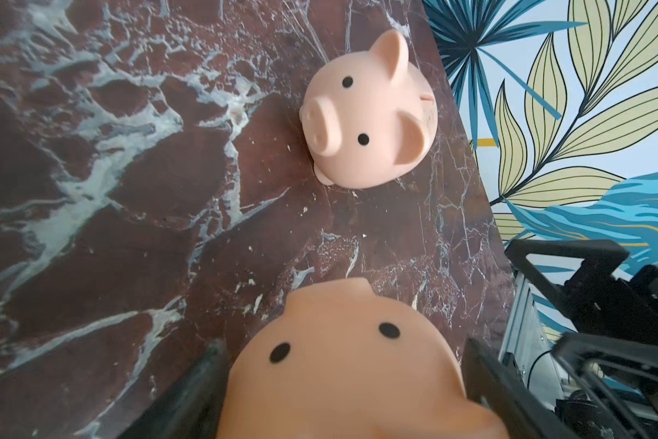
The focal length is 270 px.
Let me know the depth of the peach-orange piggy bank at pixel (348, 370).
Roughly 3 inches.
